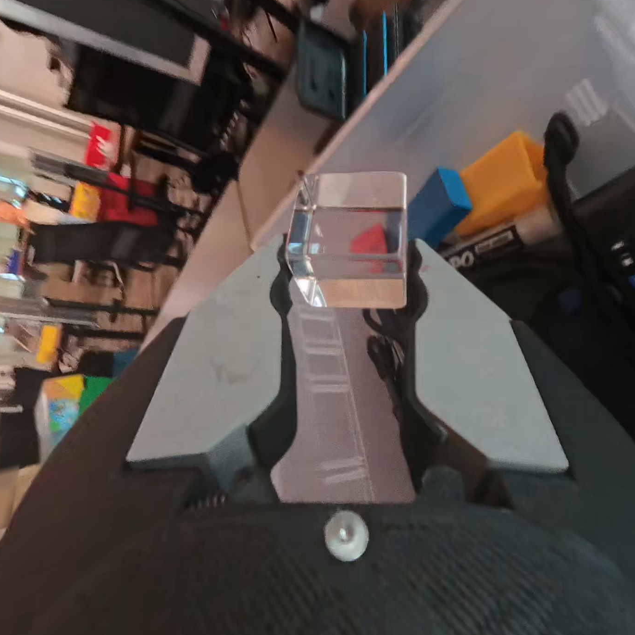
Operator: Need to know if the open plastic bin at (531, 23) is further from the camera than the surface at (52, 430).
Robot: No
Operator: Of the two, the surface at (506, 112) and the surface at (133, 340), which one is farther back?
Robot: Checking the surface at (506, 112) against the surface at (133, 340), the farther from the camera turns out to be the surface at (133, 340).
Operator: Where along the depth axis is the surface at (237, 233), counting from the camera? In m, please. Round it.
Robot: The camera's distance to the surface at (237, 233) comes out to 0.54m.
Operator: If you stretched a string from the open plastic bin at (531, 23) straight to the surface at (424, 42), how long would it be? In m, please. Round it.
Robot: Going straight from the open plastic bin at (531, 23) to the surface at (424, 42) covers 0.04m.
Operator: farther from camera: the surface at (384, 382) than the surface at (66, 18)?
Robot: No
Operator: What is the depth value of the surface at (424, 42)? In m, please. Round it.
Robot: The surface at (424, 42) appears at a camera distance of 0.14m.
